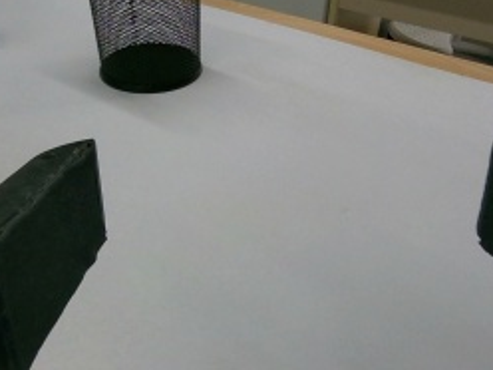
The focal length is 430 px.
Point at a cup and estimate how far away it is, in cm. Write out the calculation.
Pixel: (142, 10)
Edge pixels: (92, 13), (199, 13)
Span in the image = 199 - 92 = 107 px
Actual span ~ 7.6 cm
Depth = focal length * actual span / span in the image = 430 * 7.6 / 107 = 30.5 cm
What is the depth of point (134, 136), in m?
0.278
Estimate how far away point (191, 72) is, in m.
0.339
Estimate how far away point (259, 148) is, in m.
0.273
